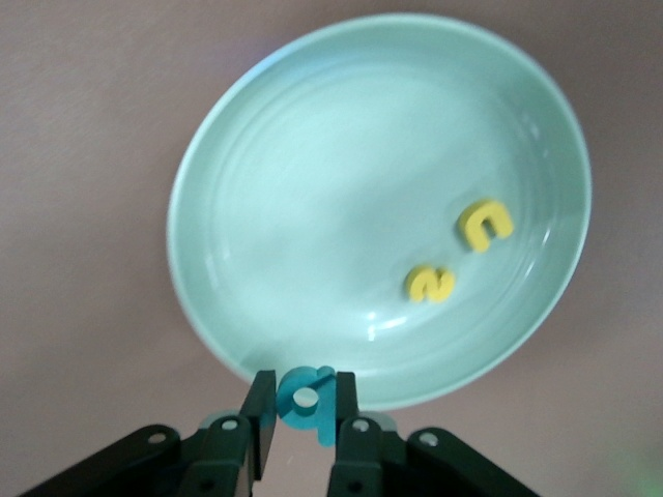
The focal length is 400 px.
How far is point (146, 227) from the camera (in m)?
0.199
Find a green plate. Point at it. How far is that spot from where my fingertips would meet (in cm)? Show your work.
Where the fingertips would meet: pixel (307, 396), depth ≈ 16.4 cm
Green plate: pixel (311, 185), depth ≈ 19.2 cm
Forward = object depth - fingertip depth = 19.2 - 16.4 = 2.8 cm
Right of the fingertips ≈ 0.0 cm
Down from the fingertips ≈ -9.1 cm
Total distance = √(forward² + right² + down²) = √(2.8² + 0.0² + (-9.1)²) = 9.5 cm
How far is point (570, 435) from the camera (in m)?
0.302
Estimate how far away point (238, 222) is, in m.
0.195
